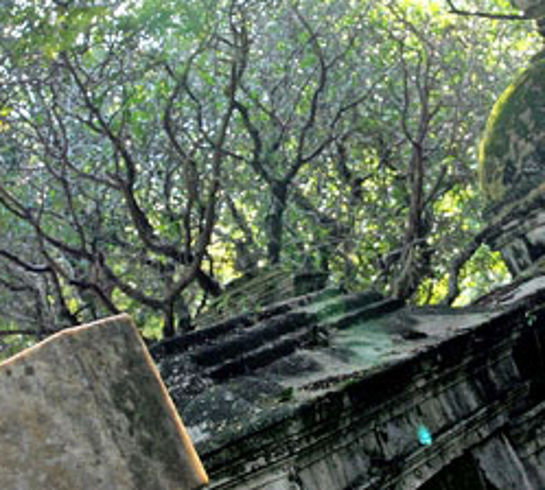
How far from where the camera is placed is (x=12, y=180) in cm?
1284

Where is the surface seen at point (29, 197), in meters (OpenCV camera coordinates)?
(-2.79, -0.54, 13.87)

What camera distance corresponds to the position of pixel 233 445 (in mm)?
4984

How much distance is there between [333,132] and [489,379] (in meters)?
5.45

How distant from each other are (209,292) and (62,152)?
73.0 inches

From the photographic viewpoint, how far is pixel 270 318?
21.5 feet

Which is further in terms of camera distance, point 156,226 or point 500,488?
point 156,226

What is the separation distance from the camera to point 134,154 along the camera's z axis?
13.7 metres

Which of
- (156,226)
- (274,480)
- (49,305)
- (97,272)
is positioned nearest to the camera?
(274,480)

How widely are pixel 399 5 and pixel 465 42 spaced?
3.26ft

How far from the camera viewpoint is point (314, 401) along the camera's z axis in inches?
200

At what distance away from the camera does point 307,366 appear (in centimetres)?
591

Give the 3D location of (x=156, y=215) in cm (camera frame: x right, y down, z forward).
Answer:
(-128, -33, 1333)

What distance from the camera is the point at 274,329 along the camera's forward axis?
250 inches

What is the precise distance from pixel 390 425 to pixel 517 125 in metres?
6.44

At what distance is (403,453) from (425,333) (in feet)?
4.05

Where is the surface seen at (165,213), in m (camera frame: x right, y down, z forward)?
(-1.08, -0.32, 12.20)

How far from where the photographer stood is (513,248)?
461 inches

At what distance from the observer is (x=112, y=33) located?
38.4ft

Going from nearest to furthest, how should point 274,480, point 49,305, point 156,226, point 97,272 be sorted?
1. point 274,480
2. point 97,272
3. point 49,305
4. point 156,226

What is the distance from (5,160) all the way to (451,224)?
5708 millimetres

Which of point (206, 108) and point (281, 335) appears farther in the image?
point (206, 108)

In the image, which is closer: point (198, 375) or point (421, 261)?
point (198, 375)
